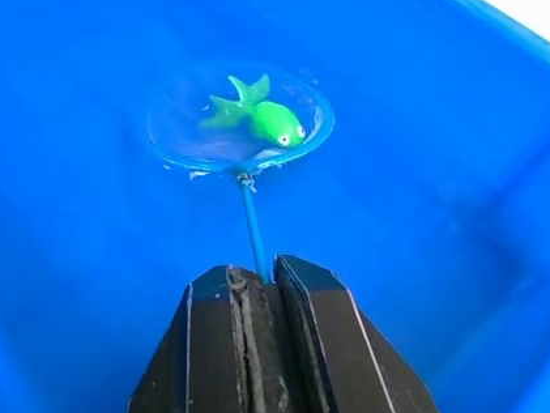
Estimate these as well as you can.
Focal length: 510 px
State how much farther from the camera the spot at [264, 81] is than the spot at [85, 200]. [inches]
1.2 inches
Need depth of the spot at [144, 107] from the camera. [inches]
7.8 inches
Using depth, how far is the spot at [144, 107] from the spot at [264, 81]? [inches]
1.9 inches
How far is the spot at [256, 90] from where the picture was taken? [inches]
7.8 inches
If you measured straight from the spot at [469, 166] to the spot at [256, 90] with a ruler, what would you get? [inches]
3.5 inches
